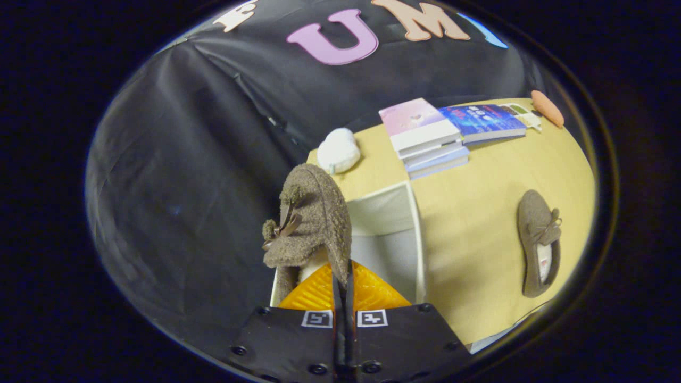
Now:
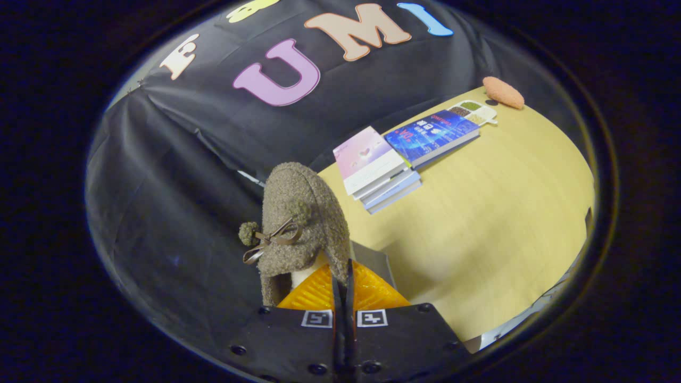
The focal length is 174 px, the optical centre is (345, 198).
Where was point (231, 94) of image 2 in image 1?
[282, 46]
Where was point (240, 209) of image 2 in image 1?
[261, 154]
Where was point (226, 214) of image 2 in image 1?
[246, 156]
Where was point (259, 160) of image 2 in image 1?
[294, 111]
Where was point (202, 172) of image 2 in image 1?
[231, 113]
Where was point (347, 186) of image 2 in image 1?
[394, 142]
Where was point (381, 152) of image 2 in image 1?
[434, 120]
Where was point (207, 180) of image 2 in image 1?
[234, 120]
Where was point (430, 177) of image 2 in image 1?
[477, 158]
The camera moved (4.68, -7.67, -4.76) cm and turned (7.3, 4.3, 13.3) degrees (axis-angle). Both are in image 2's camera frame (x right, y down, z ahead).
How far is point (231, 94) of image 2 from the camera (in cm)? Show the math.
In image 1: (282, 46)
Lens distortion: too large to triangulate
Estimated depth ≈ 46.0 cm
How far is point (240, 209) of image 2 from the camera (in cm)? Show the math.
In image 1: (261, 154)
Lens distortion: too large to triangulate
Estimated depth ≈ 63.8 cm
